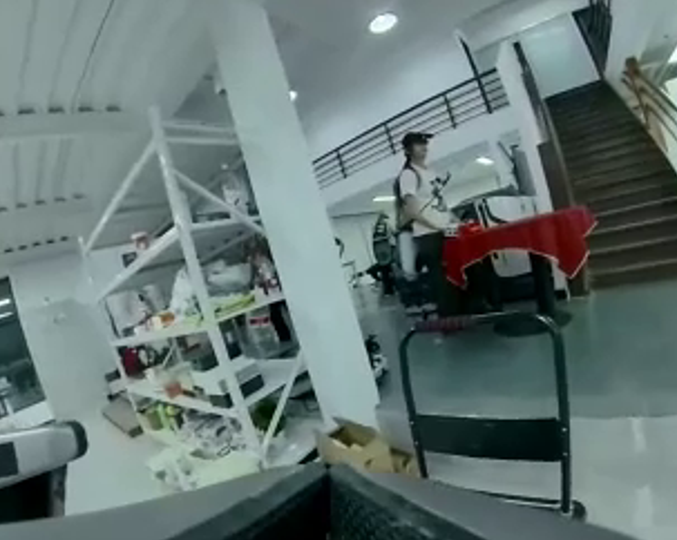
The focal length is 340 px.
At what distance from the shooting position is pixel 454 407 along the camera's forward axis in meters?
1.53

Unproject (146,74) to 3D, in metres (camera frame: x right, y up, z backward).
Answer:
(-1.444, 1.518, -2.206)

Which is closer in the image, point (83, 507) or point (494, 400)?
point (494, 400)

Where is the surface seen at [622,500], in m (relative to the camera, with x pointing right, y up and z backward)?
(1.051, -0.818, -0.852)

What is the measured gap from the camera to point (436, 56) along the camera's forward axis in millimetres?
6724

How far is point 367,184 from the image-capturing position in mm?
7860

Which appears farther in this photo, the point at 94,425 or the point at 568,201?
the point at 94,425

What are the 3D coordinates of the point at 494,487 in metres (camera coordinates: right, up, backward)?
(0.682, -0.924, -1.205)

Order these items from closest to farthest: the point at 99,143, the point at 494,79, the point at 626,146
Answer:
the point at 99,143 → the point at 626,146 → the point at 494,79

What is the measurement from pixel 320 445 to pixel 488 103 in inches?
277.42

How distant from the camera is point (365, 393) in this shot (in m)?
1.72

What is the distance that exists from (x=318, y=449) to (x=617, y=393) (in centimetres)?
140.5

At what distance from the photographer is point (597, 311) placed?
2.06m

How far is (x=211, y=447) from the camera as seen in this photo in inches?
75.01

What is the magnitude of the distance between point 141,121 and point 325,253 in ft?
7.30

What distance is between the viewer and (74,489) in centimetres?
213.3

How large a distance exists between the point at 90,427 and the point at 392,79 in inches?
346.00

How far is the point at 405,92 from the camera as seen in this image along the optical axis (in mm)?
7311

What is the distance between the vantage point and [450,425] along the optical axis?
0.99m

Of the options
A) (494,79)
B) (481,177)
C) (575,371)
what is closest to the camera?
(575,371)

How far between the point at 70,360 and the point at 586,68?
11.12 metres

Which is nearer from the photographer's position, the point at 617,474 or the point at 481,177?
the point at 617,474

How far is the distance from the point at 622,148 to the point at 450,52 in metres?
4.62
